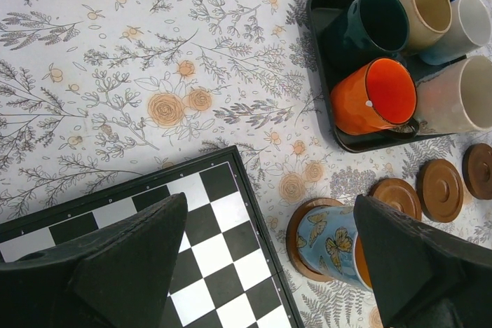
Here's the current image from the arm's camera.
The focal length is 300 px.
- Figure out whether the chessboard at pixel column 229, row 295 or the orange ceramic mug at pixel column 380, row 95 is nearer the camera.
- Going with the chessboard.
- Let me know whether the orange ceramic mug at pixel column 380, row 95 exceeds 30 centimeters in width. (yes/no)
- no
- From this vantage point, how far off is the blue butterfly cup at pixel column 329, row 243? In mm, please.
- It's 312 millimeters away.
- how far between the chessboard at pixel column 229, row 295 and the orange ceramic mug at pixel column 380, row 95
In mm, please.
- Roughly 325 millimeters in a straight line.
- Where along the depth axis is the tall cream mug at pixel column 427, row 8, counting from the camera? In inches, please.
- The depth is 18.0 inches.
